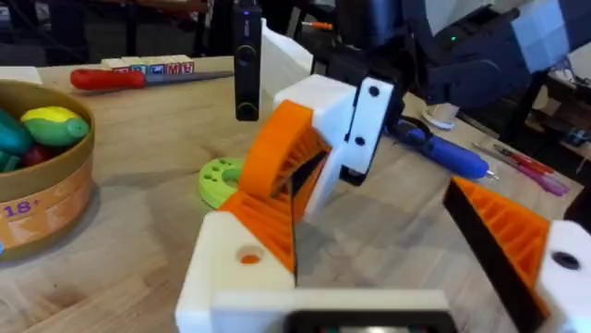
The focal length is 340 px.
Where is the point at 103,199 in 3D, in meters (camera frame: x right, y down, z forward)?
(-0.197, 0.031, 0.350)

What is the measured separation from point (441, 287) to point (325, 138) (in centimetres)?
28.0

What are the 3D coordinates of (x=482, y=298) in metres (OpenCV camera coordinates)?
(0.222, 0.150, 0.394)

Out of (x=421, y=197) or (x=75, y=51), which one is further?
(x=75, y=51)

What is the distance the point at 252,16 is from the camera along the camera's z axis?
317 millimetres

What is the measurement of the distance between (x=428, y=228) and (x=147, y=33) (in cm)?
326.4

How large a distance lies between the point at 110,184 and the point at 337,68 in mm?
283

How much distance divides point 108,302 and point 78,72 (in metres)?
0.354

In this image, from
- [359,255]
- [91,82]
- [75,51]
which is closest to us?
[359,255]

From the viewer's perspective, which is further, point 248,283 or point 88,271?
point 88,271

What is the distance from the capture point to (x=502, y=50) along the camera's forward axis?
255 millimetres

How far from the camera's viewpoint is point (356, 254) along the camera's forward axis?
39.2 cm

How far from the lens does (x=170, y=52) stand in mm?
2874

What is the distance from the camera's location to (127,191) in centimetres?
36.9

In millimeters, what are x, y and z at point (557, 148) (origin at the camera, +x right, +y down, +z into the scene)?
(1319, -107, 1676)

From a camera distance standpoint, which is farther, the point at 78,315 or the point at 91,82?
the point at 91,82

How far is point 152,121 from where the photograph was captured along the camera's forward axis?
48.8 cm

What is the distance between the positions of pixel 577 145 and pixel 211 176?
1.928m

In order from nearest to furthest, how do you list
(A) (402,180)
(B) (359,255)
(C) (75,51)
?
1. (B) (359,255)
2. (A) (402,180)
3. (C) (75,51)

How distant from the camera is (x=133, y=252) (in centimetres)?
31.1

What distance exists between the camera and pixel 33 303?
0.831 feet

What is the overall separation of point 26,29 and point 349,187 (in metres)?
2.821

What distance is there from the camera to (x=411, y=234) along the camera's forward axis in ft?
1.479
